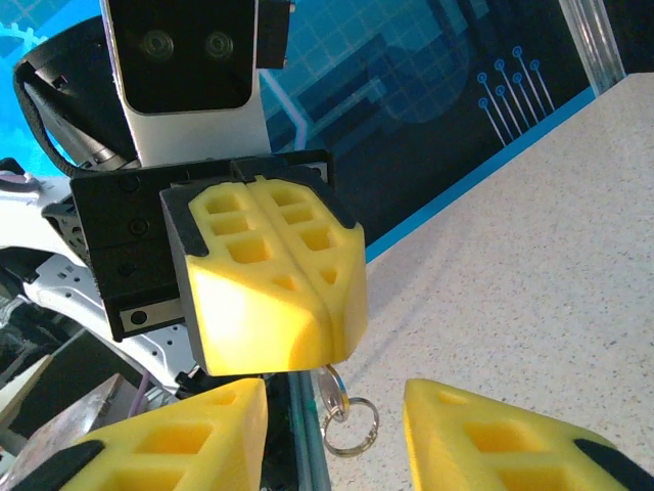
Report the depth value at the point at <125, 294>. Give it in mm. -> 145
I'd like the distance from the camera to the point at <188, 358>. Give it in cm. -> 43.5
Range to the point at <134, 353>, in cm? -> 42.8
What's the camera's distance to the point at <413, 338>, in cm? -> 50.3
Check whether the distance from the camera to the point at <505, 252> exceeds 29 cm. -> yes
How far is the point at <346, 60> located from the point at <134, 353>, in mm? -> 557
